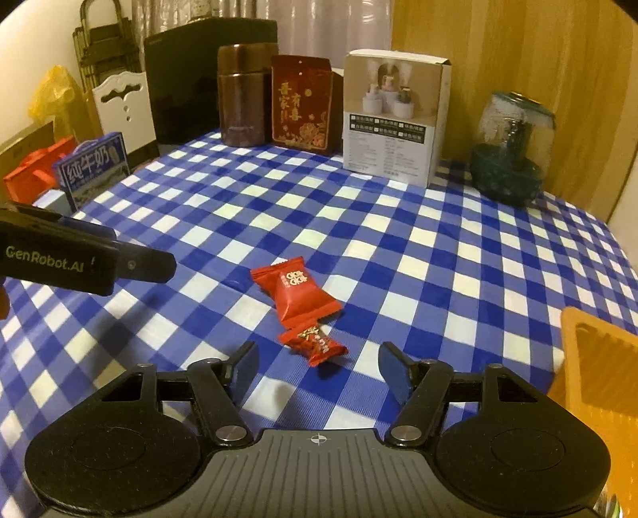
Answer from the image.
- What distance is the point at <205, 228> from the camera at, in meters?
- approx. 0.311 meters
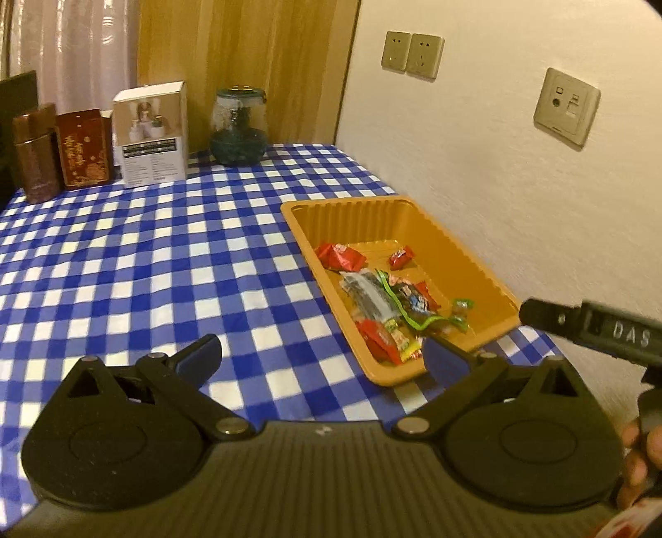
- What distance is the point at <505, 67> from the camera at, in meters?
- approx. 0.329 meters
